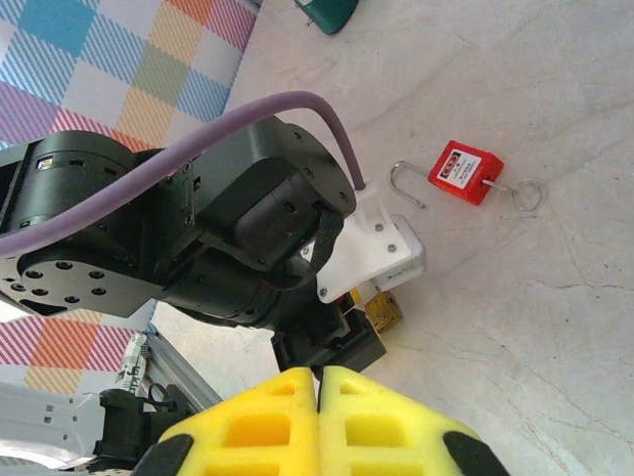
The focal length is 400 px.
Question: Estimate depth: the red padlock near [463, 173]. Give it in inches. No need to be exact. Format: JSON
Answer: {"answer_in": 12}

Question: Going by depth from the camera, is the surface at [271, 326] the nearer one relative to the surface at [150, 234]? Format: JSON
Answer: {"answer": false}

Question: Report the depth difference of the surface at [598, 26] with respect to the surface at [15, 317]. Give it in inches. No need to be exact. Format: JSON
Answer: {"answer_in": 4}

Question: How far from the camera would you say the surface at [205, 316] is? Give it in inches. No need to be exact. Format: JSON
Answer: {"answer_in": 10}

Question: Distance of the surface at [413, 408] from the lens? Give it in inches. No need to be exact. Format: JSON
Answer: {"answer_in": 3}

